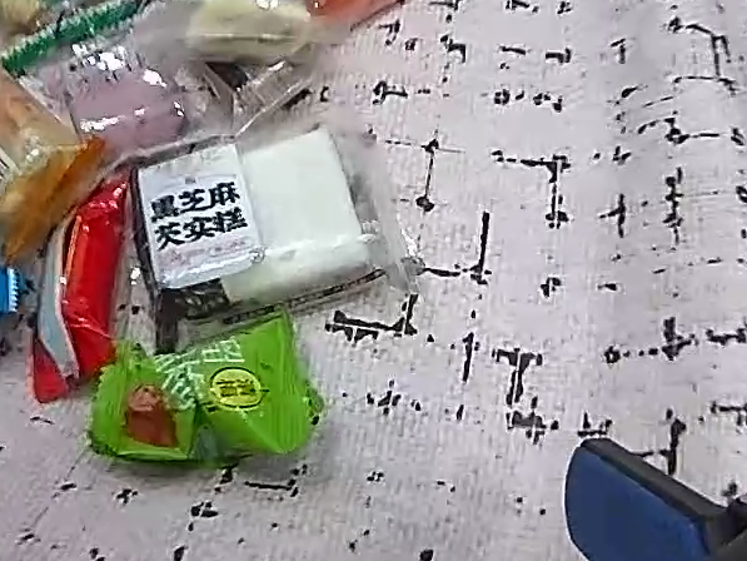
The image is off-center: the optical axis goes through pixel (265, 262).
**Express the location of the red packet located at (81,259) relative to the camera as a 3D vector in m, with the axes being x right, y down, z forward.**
(-0.055, 0.012, 0.270)

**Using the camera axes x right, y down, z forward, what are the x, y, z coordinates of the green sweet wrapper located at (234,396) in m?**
(-0.009, 0.043, 0.224)

